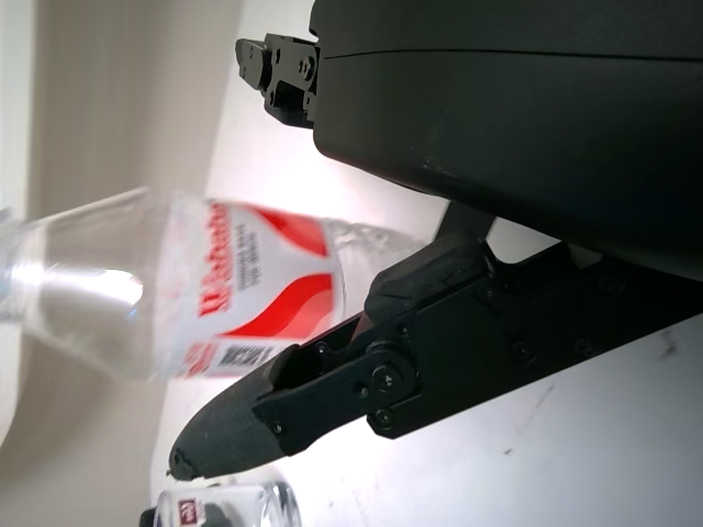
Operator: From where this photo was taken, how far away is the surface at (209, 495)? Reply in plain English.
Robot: Maybe 11 inches.
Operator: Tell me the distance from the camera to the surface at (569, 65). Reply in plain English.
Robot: Around 2 inches.
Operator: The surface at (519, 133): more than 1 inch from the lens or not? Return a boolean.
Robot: true
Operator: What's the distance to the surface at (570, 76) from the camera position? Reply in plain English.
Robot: Maybe 2 inches.
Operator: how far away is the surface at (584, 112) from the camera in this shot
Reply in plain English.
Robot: 2 inches.
